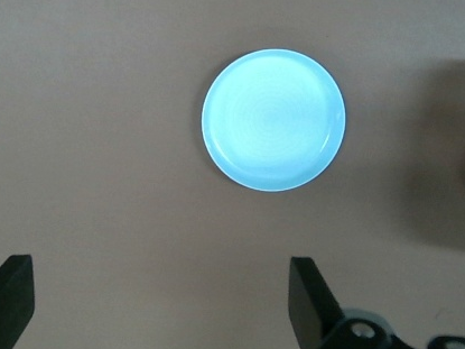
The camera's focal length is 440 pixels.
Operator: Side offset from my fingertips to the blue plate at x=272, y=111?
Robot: Close to 12.1 centimetres to the right.
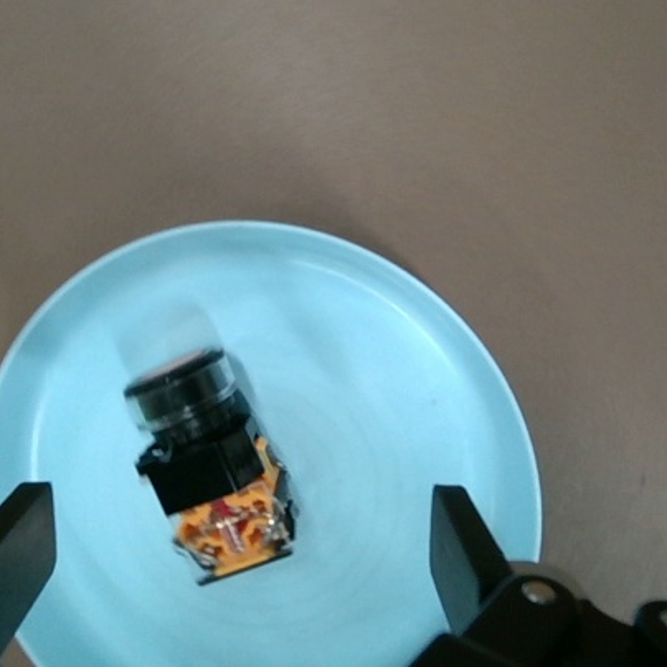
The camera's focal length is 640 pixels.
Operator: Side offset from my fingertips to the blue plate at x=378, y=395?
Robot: Close to 4.2 centimetres to the right.
